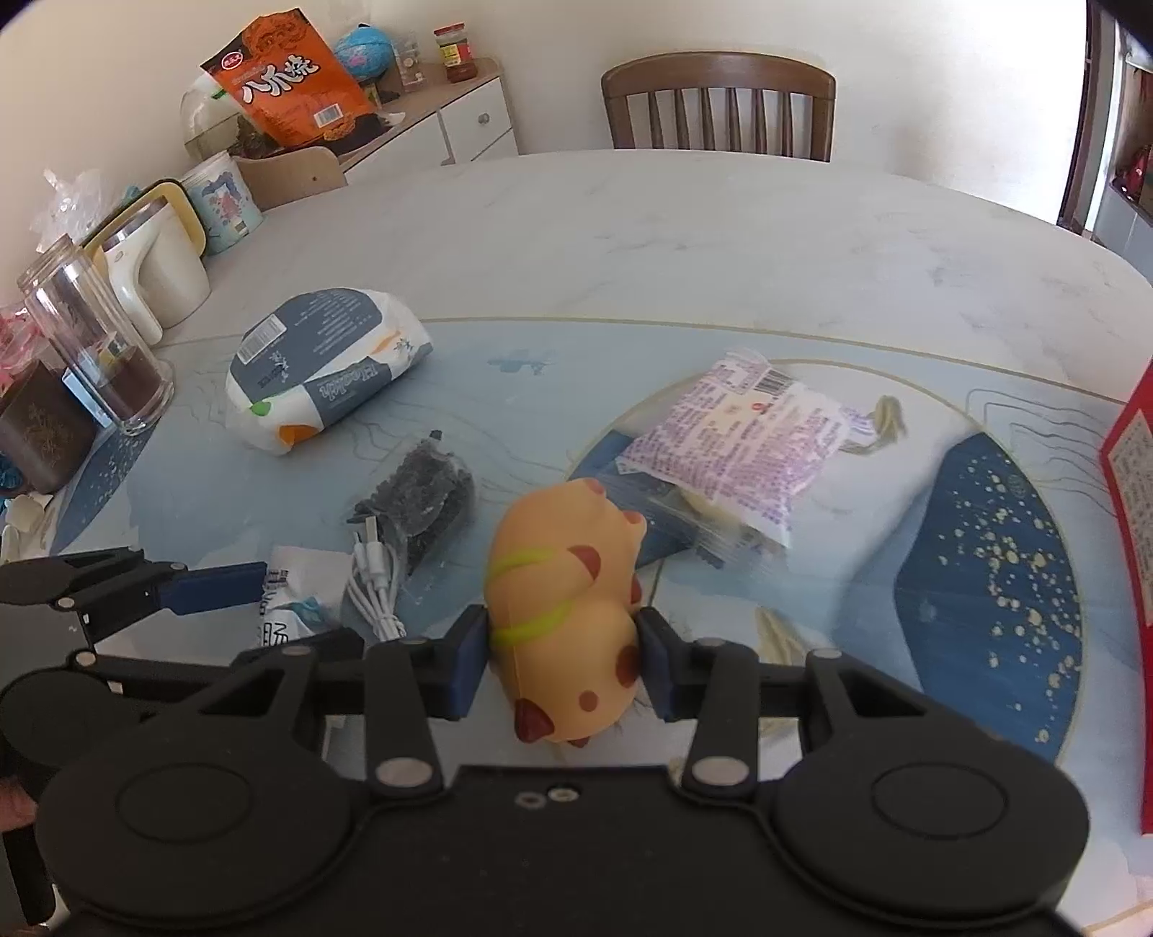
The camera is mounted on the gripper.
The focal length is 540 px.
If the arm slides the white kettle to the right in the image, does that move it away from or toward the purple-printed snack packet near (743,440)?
Toward.
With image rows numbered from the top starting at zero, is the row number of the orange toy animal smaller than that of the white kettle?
No.
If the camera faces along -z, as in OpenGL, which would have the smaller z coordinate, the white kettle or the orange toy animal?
The white kettle.
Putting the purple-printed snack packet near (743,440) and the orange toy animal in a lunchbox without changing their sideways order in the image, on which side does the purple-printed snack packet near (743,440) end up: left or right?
Right.
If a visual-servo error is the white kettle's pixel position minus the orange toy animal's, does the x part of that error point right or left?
Left.
